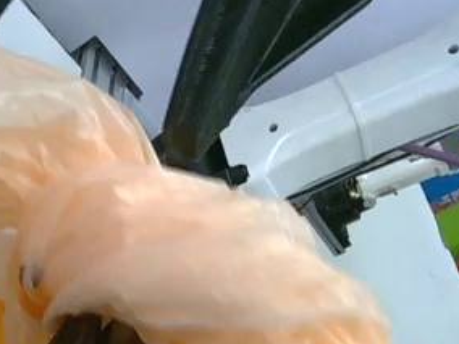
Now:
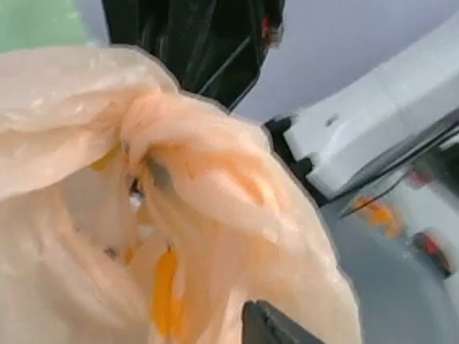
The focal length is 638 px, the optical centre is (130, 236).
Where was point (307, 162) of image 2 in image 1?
[243, 169]
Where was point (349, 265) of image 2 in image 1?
hidden
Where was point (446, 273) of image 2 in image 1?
hidden
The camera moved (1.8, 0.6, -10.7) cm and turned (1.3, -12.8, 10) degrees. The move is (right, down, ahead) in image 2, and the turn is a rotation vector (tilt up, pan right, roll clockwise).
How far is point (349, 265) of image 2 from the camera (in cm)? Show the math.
Same point in image 1: hidden, so can't triangulate
Depth by eye ≈ 85.0 cm
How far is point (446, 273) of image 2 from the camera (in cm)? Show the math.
Same point in image 1: hidden, so can't triangulate
Depth by eye ≈ 104.0 cm
